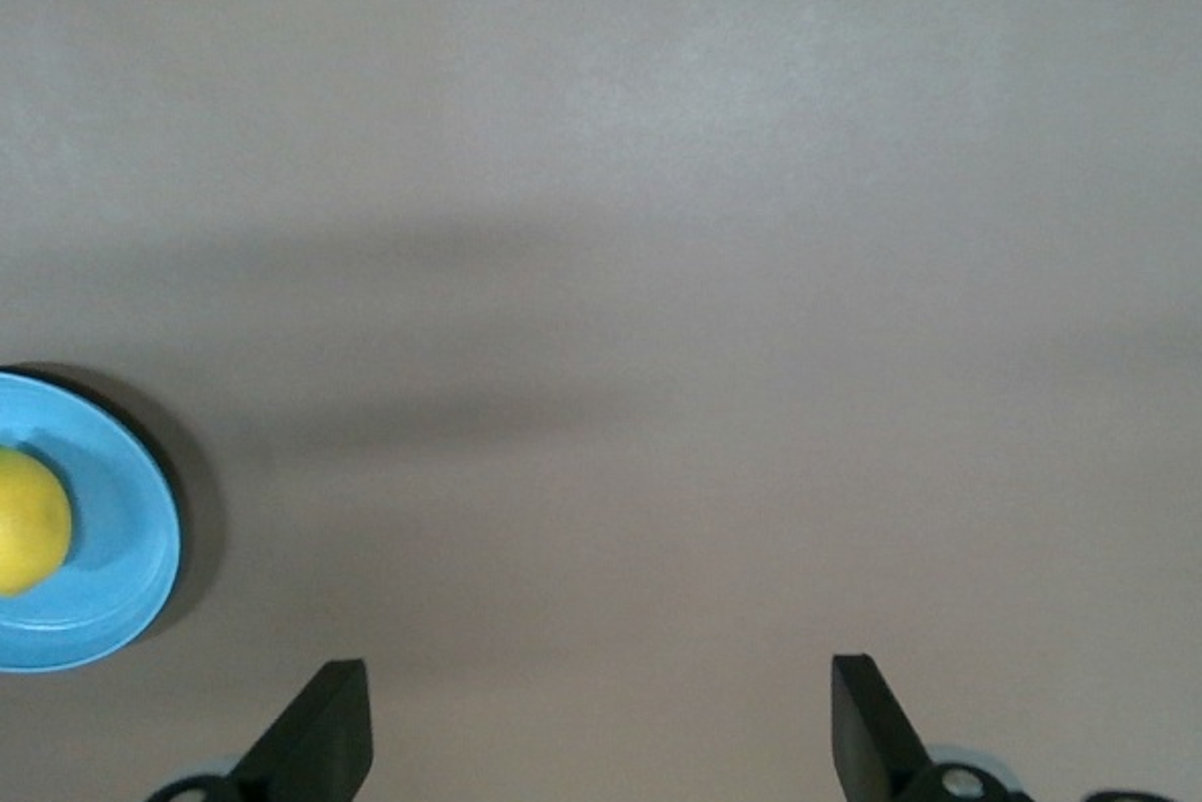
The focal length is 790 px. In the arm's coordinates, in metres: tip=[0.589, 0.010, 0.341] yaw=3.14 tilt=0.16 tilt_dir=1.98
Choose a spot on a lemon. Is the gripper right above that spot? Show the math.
Lemon: at (33, 500)
Spot straight below the gripper: (597, 336)
Offset right in the picture: about -0.326 m
Offset up in the picture: about -0.078 m
Picture right, in the arm's axes = (cos(yaw), sin(yaw)) = (cos(3.14), sin(3.14)) = (-1.000, 0.002)
Picture up, in the arm's axes = (-sin(yaw), cos(yaw)) = (-0.002, -1.000)
Move = offset right * picture right + offset up * picture up = -0.326 * (-1.000, 0.002) + (-0.078) * (-0.002, -1.000) = (0.326, 0.077) m
Goal = tip + move = (0.589, 0.010) + (0.326, 0.077) = (0.915, 0.087) m
Distance to move = sqrt(0.326^2 + 0.077^2) = 0.335 m
Lined up (within 0.02 m)? 0.335 >= 0.02, so no
